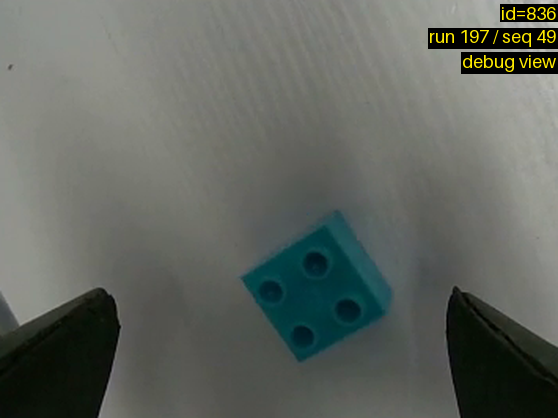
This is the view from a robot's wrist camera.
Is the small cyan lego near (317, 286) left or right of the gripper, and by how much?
Just about 0.009 metres to the right.
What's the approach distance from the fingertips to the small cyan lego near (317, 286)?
Something like 0.018 metres.
